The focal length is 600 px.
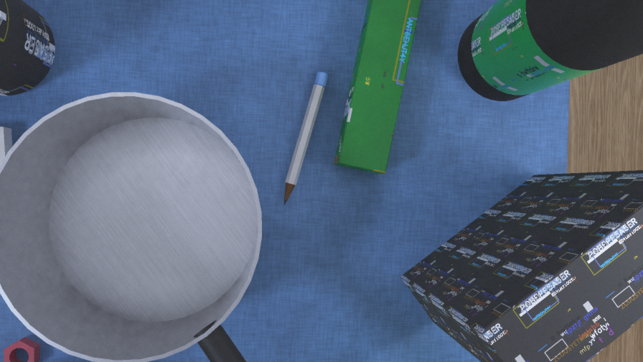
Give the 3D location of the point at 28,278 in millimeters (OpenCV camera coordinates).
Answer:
(-233, 77, 476)

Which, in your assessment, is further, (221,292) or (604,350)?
(604,350)

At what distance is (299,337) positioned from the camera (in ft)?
1.85

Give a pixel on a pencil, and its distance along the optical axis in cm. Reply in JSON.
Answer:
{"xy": [305, 133], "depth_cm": 55.7}

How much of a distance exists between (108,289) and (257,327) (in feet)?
0.46

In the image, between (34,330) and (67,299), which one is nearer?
(34,330)

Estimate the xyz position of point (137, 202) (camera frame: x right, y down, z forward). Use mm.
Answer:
(-169, 20, 549)

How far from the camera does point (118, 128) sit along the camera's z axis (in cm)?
54.8

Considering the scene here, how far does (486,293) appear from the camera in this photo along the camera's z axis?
40.1cm

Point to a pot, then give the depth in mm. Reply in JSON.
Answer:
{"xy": [127, 230], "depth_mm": 548}

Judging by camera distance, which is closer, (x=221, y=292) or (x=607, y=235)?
(x=607, y=235)

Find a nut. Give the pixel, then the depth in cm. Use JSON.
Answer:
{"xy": [26, 345], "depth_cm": 53.0}

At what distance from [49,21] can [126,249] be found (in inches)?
8.66

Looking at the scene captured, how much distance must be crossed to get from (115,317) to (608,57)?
451 mm

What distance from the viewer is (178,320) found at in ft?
1.78

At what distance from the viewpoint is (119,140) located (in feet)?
1.80

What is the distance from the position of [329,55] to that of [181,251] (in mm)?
230

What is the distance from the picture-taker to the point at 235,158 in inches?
21.94

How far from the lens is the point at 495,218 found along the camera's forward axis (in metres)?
0.54

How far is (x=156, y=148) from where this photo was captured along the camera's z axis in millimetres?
551
